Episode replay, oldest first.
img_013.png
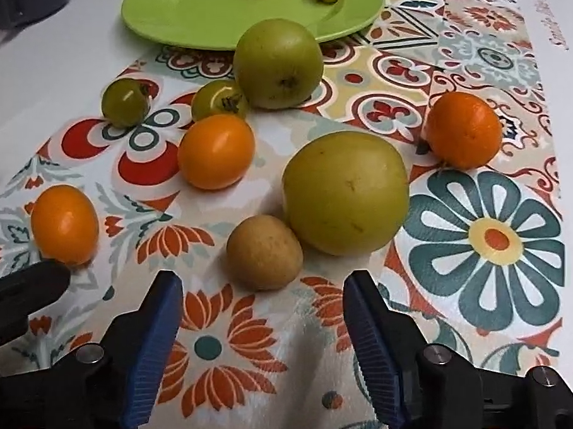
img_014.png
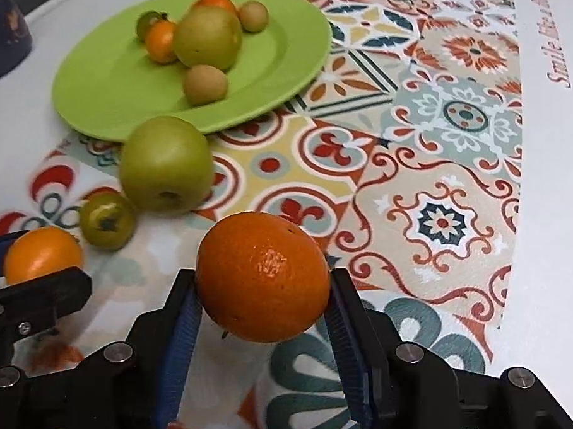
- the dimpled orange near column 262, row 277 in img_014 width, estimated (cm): 3.7
